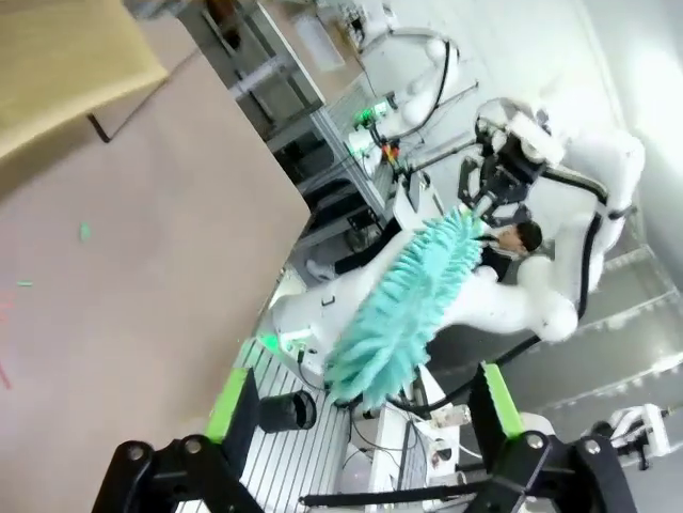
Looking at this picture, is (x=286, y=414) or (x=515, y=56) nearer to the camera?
(x=286, y=414)

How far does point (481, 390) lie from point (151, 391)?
1.442 ft

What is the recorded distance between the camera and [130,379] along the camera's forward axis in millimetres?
412

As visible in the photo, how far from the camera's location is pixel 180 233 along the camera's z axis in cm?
56.7

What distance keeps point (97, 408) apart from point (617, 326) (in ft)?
8.986

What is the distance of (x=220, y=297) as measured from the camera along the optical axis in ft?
1.950

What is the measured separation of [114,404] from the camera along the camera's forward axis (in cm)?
38.0

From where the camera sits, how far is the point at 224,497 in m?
0.077

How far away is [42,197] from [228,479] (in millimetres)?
469

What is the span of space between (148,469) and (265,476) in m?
0.729

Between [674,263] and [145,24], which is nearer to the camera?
[145,24]

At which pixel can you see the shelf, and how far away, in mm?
(63, 52), 273 mm

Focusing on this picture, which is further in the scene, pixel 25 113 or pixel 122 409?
pixel 122 409

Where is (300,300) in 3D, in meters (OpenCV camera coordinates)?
(-0.093, 0.088, 0.874)

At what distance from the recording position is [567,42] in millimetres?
2458

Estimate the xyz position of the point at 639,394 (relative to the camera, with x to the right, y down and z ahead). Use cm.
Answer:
(179.5, 79.8, 173.0)

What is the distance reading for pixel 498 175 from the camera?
48.9 cm

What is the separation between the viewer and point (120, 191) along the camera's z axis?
485 mm
